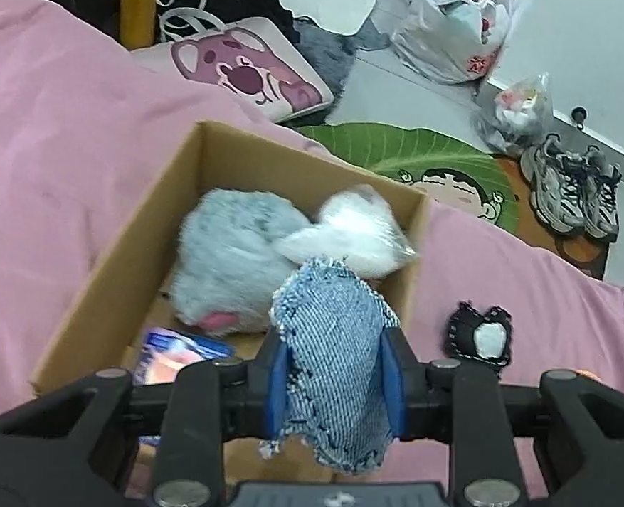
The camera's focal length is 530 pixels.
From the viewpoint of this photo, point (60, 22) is 0.45 meters away.
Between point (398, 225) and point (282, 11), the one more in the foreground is point (398, 225).
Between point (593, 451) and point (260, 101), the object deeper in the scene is point (260, 101).
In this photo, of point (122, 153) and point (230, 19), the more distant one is point (230, 19).
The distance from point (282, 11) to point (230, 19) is 0.16 meters.
